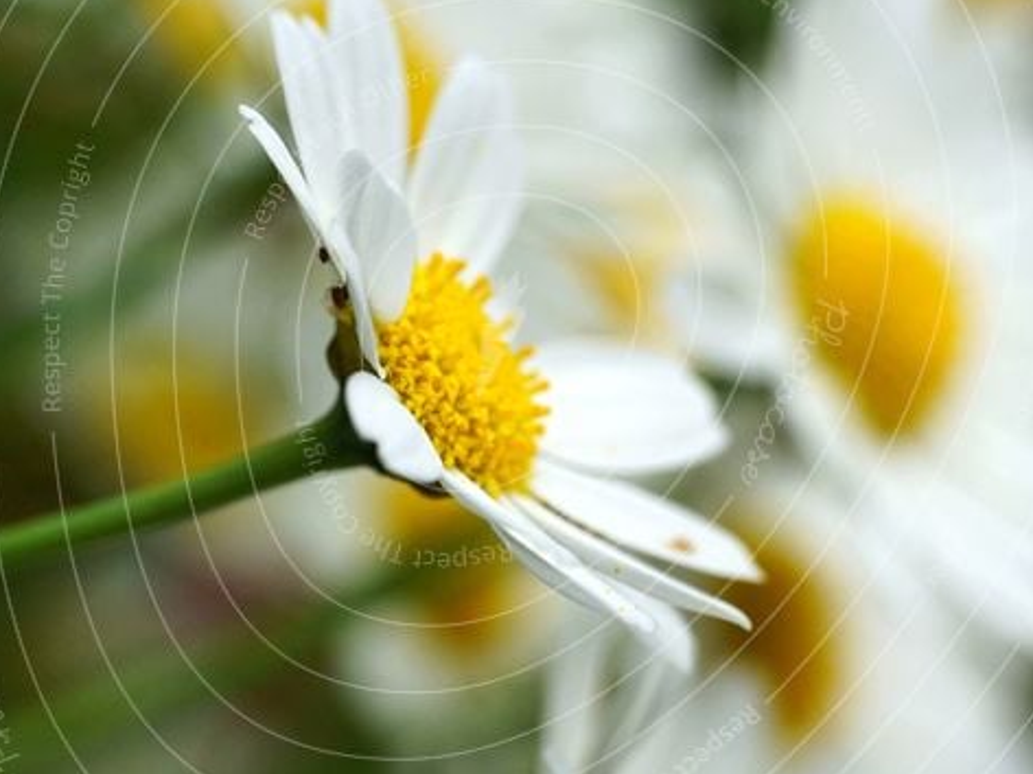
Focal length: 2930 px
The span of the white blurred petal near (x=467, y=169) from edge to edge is 0.6 centimeters.
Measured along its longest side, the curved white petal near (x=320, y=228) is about 1.3 centimeters.
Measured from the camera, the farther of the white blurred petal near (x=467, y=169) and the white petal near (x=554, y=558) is the white blurred petal.
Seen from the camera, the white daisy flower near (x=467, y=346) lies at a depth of 15.0 centimeters.
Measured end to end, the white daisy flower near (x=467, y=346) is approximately 3.9 centimeters.
